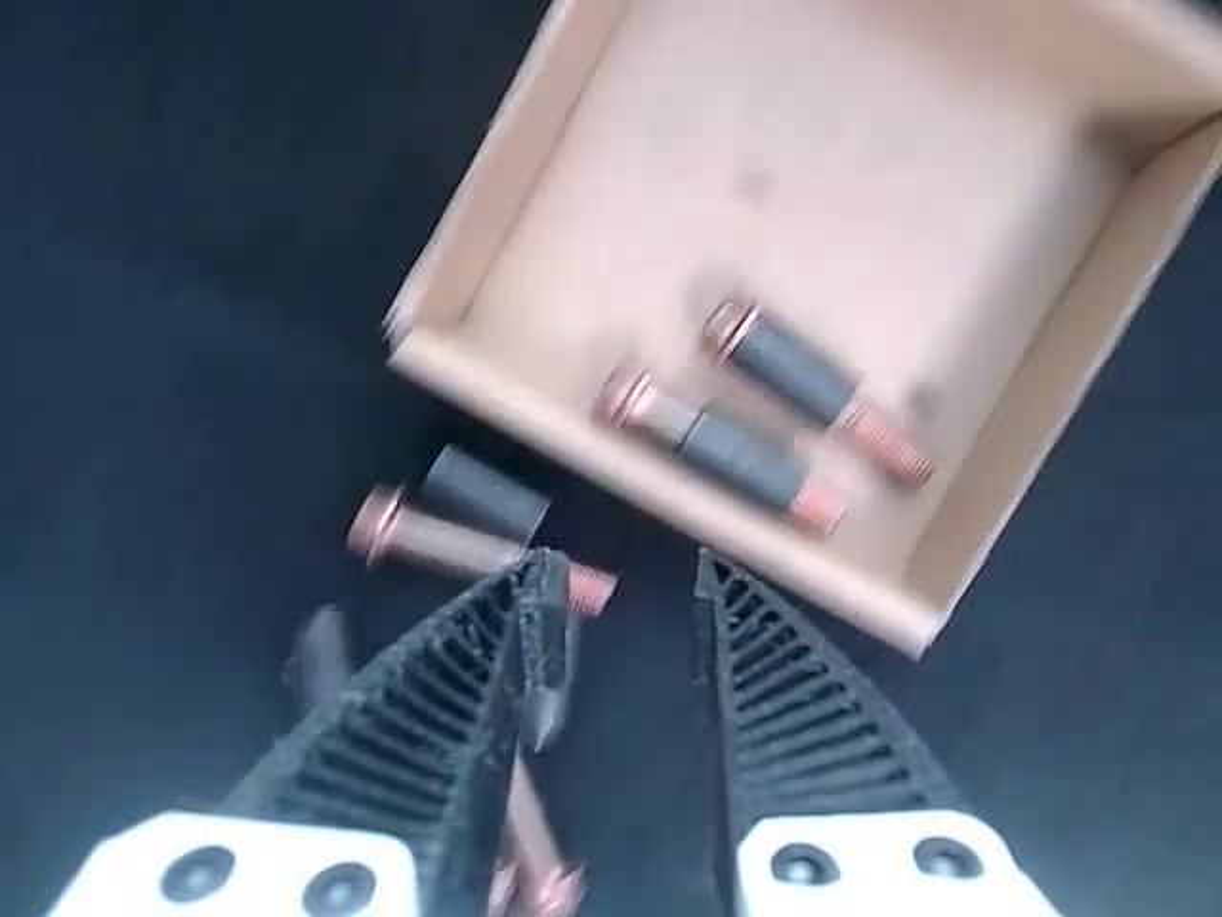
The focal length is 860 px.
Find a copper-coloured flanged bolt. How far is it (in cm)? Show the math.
Position in the image: (745, 339)
Opposite edges: (711, 315), (933, 465)
Apparent size = √((933 - 711)² + (465 - 315)²) = 268 px
Actual size ≈ 7.8 cm
Depth = focal length · actual size / apparent size = 860 · 7.8 / 268 = 25.0 cm
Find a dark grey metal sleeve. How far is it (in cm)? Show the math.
Position in the image: (728, 449)
Opposite edges: (689, 430), (799, 491)
Apparent size = √((799 - 689)² + (491 - 430)²) = 126 px
Actual size ≈ 3.6 cm
Depth = focal length · actual size / apparent size = 860 · 3.6 / 126 = 24.6 cm
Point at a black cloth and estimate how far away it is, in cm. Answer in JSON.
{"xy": [231, 172], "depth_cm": 27.4}
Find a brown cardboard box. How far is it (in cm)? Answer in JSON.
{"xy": [957, 186], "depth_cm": 25.4}
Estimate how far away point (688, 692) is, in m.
0.264
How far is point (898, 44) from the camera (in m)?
0.255
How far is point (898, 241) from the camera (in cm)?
25.6
